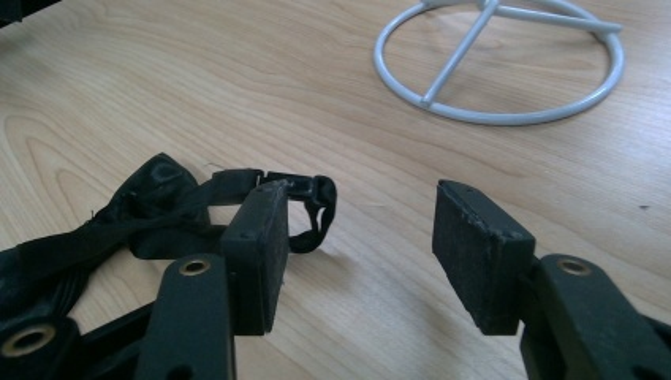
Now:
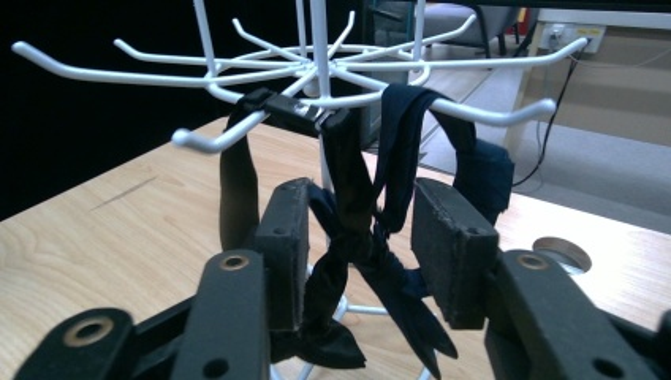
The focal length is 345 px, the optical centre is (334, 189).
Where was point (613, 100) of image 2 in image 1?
out of view
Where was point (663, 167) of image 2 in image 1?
out of view
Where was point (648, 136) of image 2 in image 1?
out of view
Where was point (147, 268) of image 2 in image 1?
[227, 19]
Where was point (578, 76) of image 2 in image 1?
out of view
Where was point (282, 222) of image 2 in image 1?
on the gripper
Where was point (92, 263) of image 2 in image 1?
[166, 20]
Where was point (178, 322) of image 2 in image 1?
on the gripper
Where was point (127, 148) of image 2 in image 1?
out of view
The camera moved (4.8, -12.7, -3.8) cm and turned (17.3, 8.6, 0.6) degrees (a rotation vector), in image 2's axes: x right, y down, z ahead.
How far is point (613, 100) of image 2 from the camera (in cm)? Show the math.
Same point in image 1: out of view, so can't triangulate
Depth ~ 112.9 cm
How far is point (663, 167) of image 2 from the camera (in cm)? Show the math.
Same point in image 1: out of view, so can't triangulate
Depth ~ 156.5 cm
